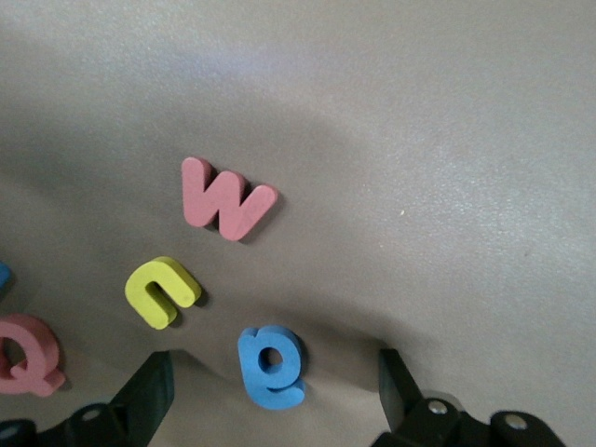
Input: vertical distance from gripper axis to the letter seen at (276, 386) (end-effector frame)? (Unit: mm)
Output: 2 down
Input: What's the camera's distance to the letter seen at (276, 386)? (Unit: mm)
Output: 143
